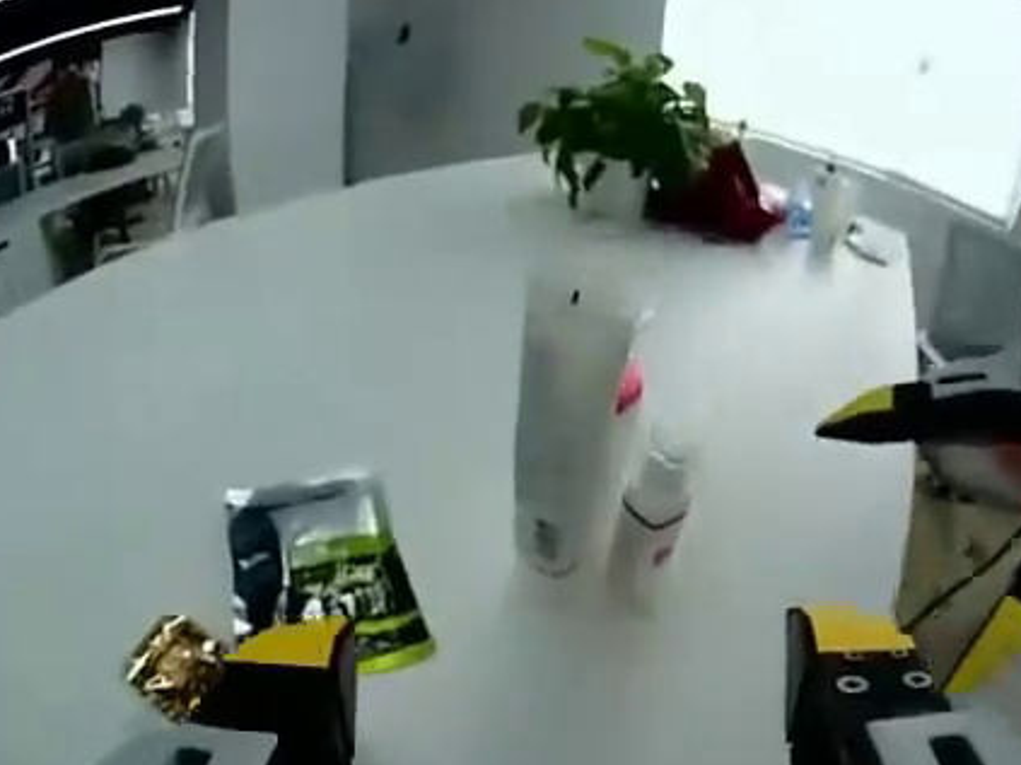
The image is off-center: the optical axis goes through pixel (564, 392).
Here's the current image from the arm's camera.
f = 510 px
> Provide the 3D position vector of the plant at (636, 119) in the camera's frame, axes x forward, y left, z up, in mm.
[809, -134, 465]
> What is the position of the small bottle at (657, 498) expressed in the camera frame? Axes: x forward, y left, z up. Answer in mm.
[236, -47, -54]
